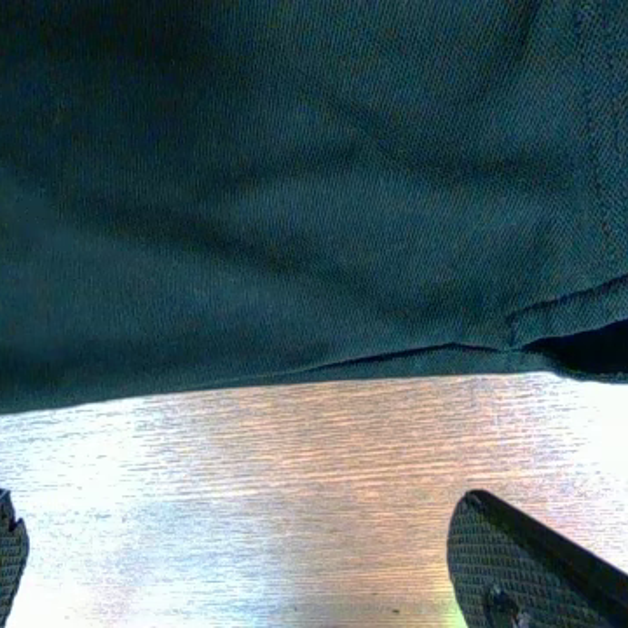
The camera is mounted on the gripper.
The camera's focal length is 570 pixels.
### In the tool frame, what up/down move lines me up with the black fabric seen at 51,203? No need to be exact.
Move 0.03 m up.

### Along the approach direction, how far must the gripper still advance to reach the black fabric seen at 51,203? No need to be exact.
0.10 m.

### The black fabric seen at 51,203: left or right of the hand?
I'd say left.

